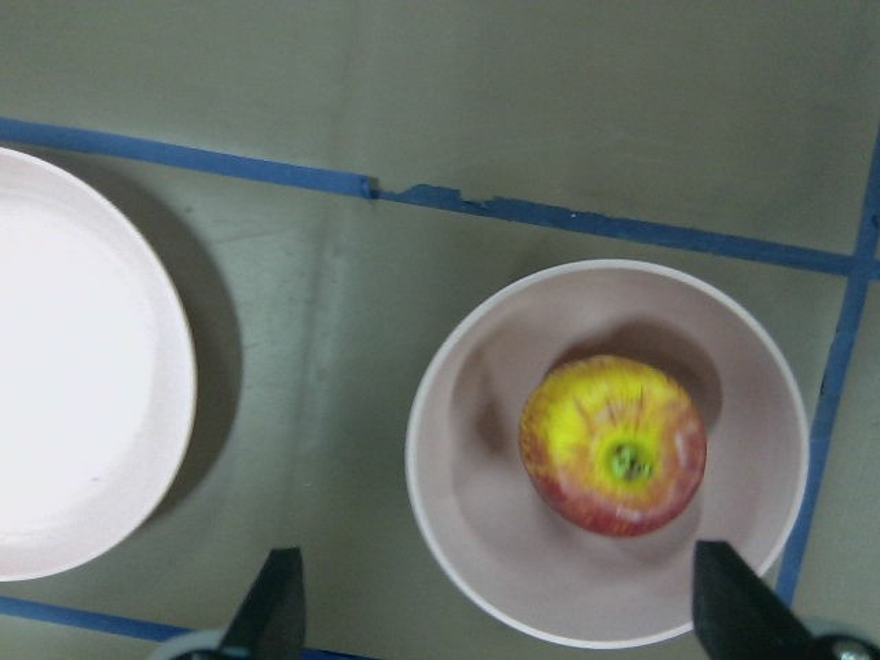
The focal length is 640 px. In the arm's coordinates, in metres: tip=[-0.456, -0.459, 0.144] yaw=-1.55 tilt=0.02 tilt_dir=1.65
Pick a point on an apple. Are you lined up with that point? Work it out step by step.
Apple: pixel (612, 432)
Spot straight below the gripper: (477, 422)
Error right in the image ≈ 0.049 m
Error up in the image ≈ 0.010 m
Image right, in the arm's axes = (cos(yaw), sin(yaw)) = (cos(-1.55), sin(-1.55)) = (0.021, -1.000)
Image up, in the arm's axes = (-sin(yaw), cos(yaw)) = (1.000, 0.021)
Move = error right × image right + error up × image up = 0.049 × (0.021, -1.000) + 0.010 × (1.000, 0.021) = (0.011, -0.049) m
Target = tip + move = (-0.456, -0.459) + (0.011, -0.049) = (-0.445, -0.508) m
Length of the move = √(0.011² + (-0.049)²) = 0.050 m
Lined up (within 0.02 m)? 0.050 ≥ 0.02, so no
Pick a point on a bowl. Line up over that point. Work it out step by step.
Bowl: pixel (569, 585)
Spot straight below the gripper: (477, 422)
Error right in the image ≈ 0.039 m
Error up in the image ≈ -0.065 m
Image right, in the arm's axes = (cos(yaw), sin(yaw)) = (cos(-1.55), sin(-1.55)) = (0.021, -1.000)
Image up, in the arm's axes = (-sin(yaw), cos(yaw)) = (1.000, 0.021)
Move = error right × image right + error up × image up = 0.039 × (0.021, -1.000) + (-0.065) × (1.000, 0.021) = (-0.064, -0.040) m
Target = tip + move = (-0.456, -0.459) + (-0.064, -0.040) = (-0.520, -0.499) m
Length of the move = √((-0.064)² + (-0.040)²) = 0.075 m
Lined up already (within 0.02 m)? 0.075 ≥ 0.02, so no
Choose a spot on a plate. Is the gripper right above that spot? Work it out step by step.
Plate: pixel (96, 340)
Spot straight below the gripper: (477, 422)
Error right in the image ≈ -0.181 m
Error up in the image ≈ 0.040 m
Image right, in the arm's axes = (cos(yaw), sin(yaw)) = (cos(-1.55), sin(-1.55)) = (0.021, -1.000)
Image up, in the arm's axes = (-sin(yaw), cos(yaw)) = (1.000, 0.021)
Move = error right × image right + error up × image up = -0.181 × (0.021, -1.000) + 0.040 × (1.000, 0.021) = (0.036, 0.182) m
Target = tip + move = (-0.456, -0.459) + (0.036, 0.182) = (-0.420, -0.277) m
Length of the move = √(0.036² + 0.182²) = 0.186 m
Lined up (within 0.02 m)? 0.186 ≥ 0.02, so no
